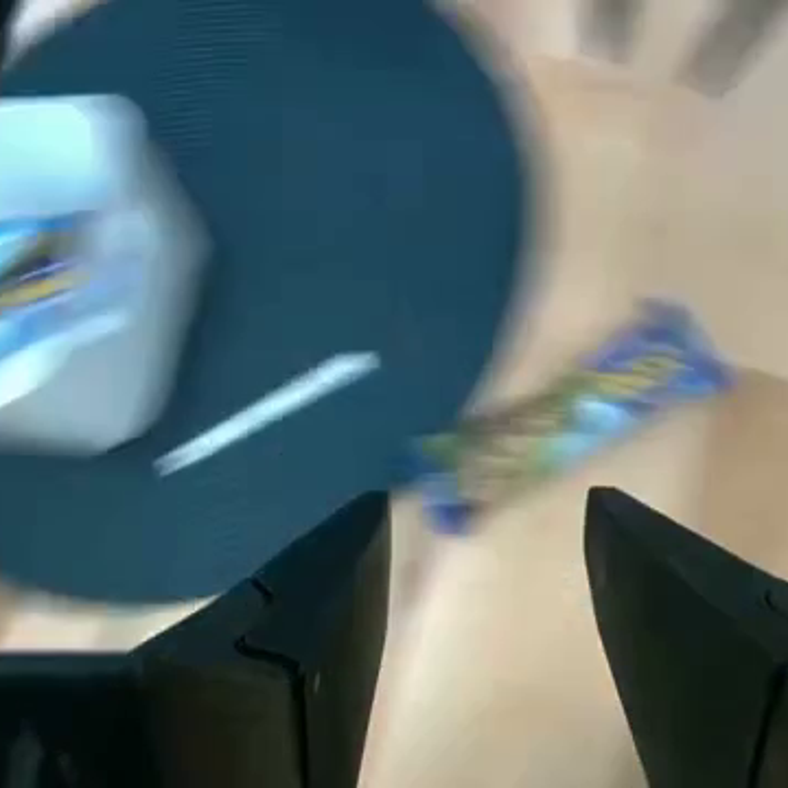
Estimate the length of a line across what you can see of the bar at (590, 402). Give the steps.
Physical size: about 14.1 cm
Endpoints: (422, 507), (703, 333)
Size in pixels = sqrt((703 - 422)^2 + (507 - 333)^2) = 331 px
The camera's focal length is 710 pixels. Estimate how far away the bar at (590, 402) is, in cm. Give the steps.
Distance = focal length * physical size / size in pixels = 710 * 14.1 / 331 = 30.2 cm
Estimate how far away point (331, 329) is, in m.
0.34
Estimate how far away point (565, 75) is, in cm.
36.2
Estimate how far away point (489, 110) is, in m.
0.36
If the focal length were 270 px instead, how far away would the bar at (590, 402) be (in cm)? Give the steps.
Distance = focal length * physical size / size in pixels = 270 * 14.1 / 331 = 11.5 cm
